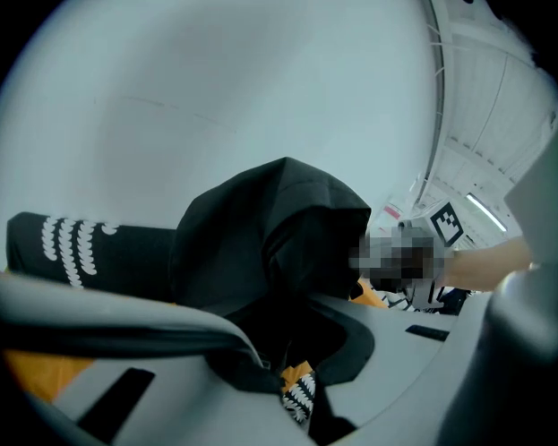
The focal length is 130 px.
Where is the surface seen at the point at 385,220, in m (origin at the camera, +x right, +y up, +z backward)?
(1.109, 0.027, -1.193)

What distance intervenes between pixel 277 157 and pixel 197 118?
22.2 cm

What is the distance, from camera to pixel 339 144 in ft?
1.446

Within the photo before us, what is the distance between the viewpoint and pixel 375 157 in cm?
61.4

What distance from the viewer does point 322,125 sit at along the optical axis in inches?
14.28

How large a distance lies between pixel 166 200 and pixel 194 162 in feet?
0.375

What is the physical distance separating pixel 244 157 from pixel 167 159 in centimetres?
17.5

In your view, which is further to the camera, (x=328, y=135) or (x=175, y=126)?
(x=328, y=135)

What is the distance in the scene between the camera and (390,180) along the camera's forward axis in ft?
3.046

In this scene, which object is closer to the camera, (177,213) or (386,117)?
(177,213)

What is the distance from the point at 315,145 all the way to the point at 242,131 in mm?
242

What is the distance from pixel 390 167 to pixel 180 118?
1177 millimetres

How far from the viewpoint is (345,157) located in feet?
1.640

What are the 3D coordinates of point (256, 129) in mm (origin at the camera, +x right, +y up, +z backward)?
(-54, 226, -287)

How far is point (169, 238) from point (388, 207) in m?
1.697

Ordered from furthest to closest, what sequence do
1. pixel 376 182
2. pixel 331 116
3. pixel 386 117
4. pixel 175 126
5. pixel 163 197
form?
pixel 376 182 > pixel 386 117 > pixel 331 116 > pixel 163 197 > pixel 175 126

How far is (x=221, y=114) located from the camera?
229 mm

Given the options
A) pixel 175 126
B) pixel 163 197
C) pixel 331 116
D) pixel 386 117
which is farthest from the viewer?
pixel 386 117

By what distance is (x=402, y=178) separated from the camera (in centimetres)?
107.8

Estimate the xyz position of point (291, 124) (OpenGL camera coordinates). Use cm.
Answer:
(3.3, 26.8, -31.8)

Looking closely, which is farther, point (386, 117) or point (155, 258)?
point (386, 117)

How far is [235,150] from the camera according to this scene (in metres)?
0.294

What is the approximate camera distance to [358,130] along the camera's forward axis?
44.1cm
